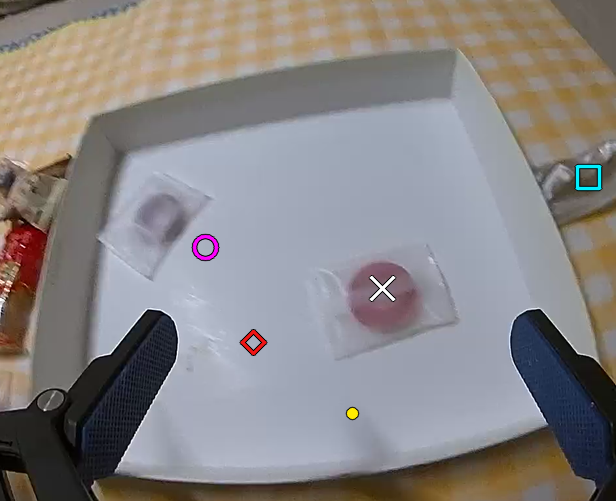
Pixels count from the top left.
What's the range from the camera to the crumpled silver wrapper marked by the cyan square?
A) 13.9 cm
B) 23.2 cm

B

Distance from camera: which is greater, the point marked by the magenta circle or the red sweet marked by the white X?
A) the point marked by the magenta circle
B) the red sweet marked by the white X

A

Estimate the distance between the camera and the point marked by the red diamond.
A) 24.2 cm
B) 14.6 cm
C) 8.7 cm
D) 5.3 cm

A

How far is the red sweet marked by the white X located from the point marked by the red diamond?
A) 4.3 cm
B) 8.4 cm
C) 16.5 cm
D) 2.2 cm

B

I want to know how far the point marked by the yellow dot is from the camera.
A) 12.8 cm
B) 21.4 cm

B

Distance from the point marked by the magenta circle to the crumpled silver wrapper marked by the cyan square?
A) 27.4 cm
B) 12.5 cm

A

